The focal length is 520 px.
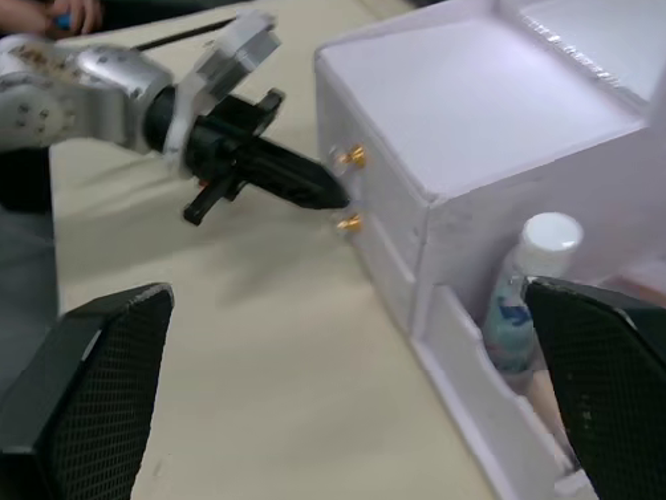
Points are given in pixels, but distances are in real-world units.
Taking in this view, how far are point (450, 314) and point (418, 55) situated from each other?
0.157m

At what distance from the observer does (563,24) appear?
31.4cm

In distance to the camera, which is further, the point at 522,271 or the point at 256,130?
the point at 256,130

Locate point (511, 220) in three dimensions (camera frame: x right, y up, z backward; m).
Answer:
(0.084, 0.014, -0.252)

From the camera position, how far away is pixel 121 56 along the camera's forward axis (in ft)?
1.063

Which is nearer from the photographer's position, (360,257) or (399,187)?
(399,187)

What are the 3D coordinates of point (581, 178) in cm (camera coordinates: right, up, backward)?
(11.7, 3.4, -25.1)

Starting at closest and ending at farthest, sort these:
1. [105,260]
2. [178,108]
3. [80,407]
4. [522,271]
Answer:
[80,407], [522,271], [178,108], [105,260]

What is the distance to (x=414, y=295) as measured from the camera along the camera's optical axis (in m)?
0.284

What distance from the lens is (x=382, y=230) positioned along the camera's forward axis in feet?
0.985

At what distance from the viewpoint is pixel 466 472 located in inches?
10.44

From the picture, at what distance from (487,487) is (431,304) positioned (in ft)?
0.311

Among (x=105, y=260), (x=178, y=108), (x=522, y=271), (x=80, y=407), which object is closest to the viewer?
(x=80, y=407)

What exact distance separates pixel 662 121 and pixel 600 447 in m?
0.215

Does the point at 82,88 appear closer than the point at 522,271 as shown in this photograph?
No

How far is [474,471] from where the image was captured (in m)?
0.266

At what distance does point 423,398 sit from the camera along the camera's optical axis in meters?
0.292

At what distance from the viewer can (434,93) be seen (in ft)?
0.937

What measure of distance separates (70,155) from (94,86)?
0.156m

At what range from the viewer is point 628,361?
0.241 ft

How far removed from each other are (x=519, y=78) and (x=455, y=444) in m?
0.201

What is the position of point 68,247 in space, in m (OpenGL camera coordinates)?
(-0.193, 0.002, -0.366)

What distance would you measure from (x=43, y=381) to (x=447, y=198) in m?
0.194
